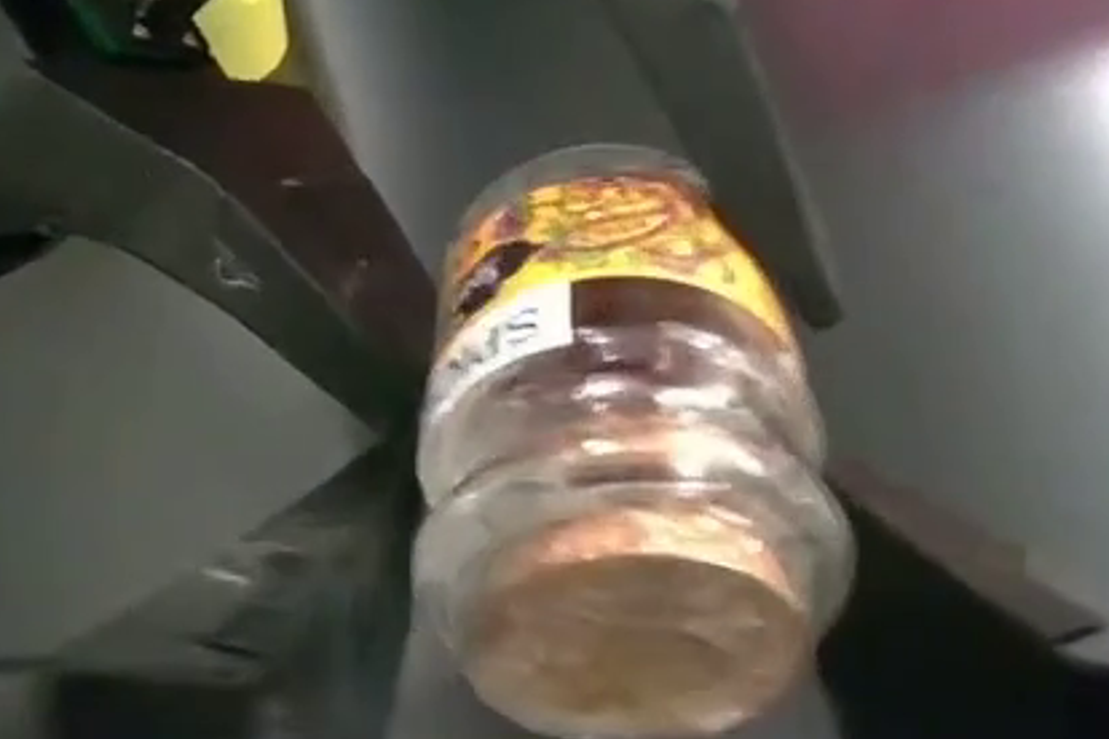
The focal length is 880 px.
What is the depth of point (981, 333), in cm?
29.8
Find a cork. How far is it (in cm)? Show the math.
Location: (636, 622)
Edges: (467, 622), (807, 622)
Size in the image = 807 − 467 = 340 px
Physical size ≈ 2.9 cm
Depth = focal length × physical size / size in the image = 880 × 2.9 / 340 = 7.5 cm
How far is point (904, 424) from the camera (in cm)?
28.5
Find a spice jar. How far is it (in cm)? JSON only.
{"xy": [636, 550], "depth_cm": 6.7}
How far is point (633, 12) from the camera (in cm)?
9.0
